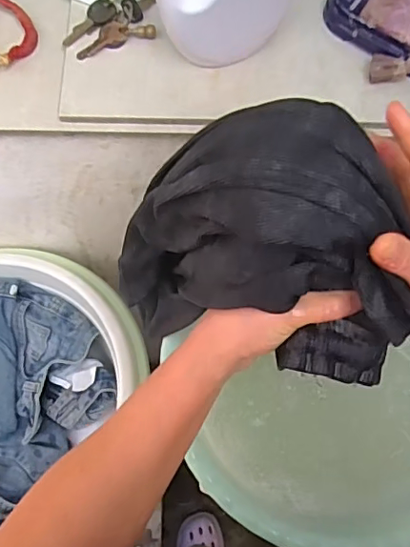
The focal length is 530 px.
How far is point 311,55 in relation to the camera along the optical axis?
1.830 feet

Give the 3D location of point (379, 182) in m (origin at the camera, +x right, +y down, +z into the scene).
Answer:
(0.102, -0.053, 0.314)

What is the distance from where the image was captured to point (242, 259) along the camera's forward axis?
332mm

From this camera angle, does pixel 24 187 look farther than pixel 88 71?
Yes

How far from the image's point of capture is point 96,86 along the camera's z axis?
54.5cm

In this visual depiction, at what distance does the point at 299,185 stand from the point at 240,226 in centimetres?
4.1

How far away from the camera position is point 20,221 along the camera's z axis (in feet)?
2.33

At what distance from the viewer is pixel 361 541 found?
473 millimetres

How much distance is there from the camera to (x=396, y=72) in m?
0.54

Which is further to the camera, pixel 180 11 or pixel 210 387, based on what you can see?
pixel 180 11

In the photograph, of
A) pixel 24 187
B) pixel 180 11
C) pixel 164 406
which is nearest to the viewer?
pixel 164 406

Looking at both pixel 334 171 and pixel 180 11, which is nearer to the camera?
pixel 334 171

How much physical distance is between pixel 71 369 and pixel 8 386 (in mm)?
100

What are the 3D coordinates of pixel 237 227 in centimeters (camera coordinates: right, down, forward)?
(1.9, -2.7, 31.6)

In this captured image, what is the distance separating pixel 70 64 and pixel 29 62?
43mm

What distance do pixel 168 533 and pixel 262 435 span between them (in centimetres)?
93.5

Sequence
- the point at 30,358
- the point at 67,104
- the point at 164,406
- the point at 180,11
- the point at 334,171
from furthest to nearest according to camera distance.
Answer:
the point at 30,358
the point at 67,104
the point at 180,11
the point at 164,406
the point at 334,171

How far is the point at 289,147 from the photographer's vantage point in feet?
1.00

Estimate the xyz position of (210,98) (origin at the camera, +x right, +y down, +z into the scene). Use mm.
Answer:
(5, -173, 539)

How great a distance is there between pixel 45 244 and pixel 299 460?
461mm

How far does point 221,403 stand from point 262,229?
1.008 ft

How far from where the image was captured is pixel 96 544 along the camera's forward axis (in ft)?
1.02

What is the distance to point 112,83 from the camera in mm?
545
